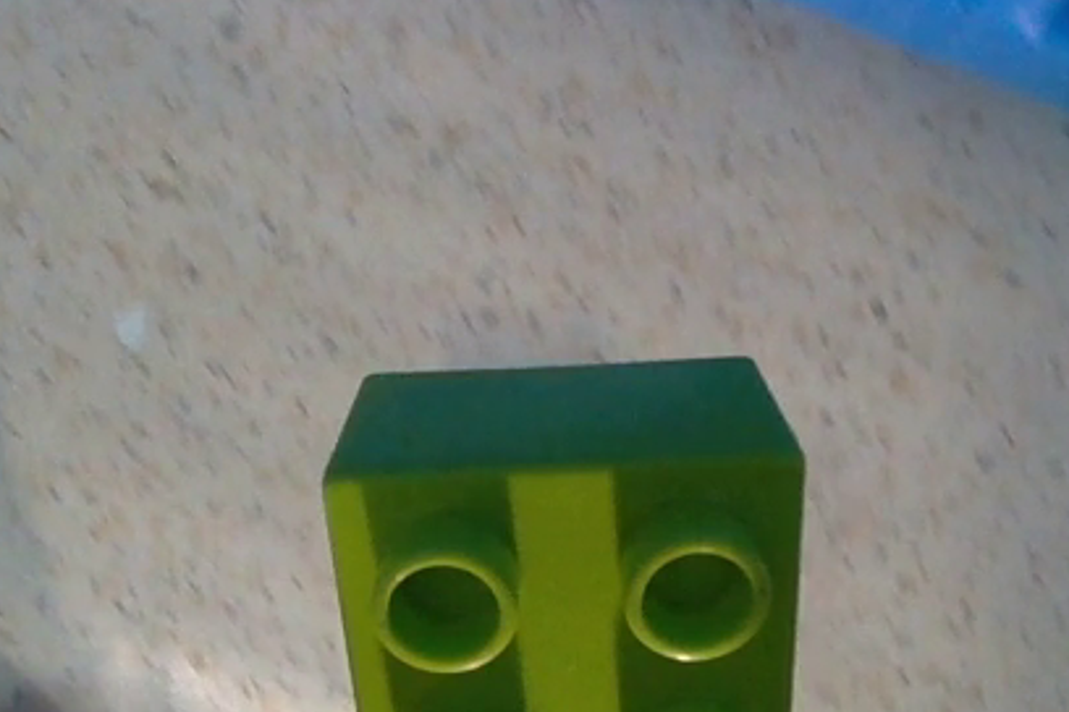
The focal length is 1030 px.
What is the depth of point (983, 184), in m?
0.21
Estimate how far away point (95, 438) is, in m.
0.24
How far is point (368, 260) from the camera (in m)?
0.23
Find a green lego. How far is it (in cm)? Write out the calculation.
Pixel: (564, 545)
Opposite edges: (356, 700), (788, 691)
Span in pixels = sqrt((788 - 356)^2 + (700 - 691)^2) = 432 px
True span: about 3.2 cm
Distance = focal length * true span / span in pixels = 1030 * 3.2 / 432 = 7.6 cm
